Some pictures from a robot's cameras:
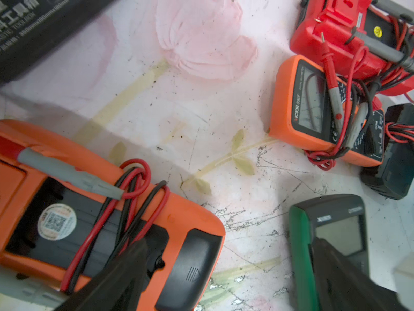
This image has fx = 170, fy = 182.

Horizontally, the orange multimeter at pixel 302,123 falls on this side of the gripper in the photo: right
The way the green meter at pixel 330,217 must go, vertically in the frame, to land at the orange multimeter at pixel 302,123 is up.
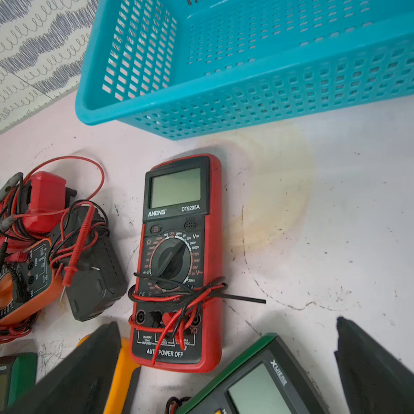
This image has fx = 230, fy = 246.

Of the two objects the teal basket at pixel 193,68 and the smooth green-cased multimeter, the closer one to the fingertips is the smooth green-cased multimeter.
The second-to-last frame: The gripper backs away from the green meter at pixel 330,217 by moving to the left.
